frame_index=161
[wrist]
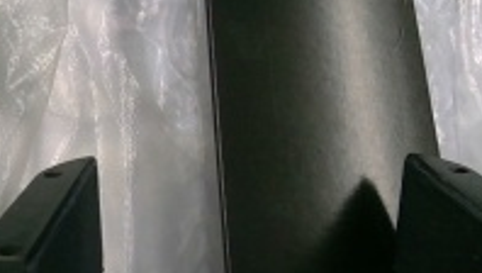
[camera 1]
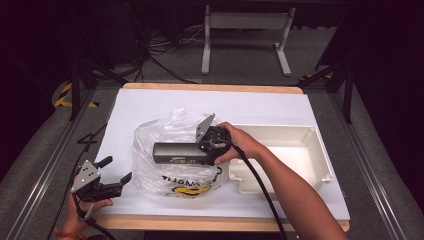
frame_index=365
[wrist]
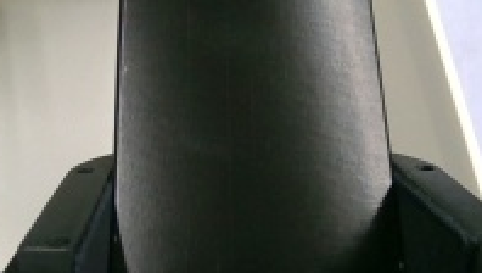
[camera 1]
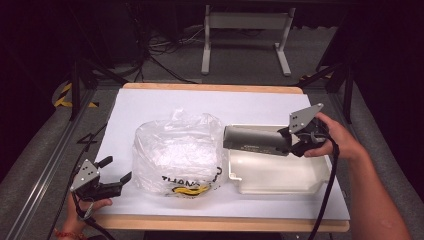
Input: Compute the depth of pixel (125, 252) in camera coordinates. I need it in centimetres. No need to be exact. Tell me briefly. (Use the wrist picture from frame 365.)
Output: Roughly 8 centimetres.
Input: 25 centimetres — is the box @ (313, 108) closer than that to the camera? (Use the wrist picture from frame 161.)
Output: yes
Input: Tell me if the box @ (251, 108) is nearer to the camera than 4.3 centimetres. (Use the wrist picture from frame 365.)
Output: no
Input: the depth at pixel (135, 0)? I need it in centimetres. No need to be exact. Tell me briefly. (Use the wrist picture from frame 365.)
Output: About 10 centimetres from the camera.
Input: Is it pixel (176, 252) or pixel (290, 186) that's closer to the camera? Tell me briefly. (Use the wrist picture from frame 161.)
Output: Pixel (290, 186).
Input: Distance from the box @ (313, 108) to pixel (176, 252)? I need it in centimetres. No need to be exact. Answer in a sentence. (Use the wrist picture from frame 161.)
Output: My estimate is 6 centimetres.
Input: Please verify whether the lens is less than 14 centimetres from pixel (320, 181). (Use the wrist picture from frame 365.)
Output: yes
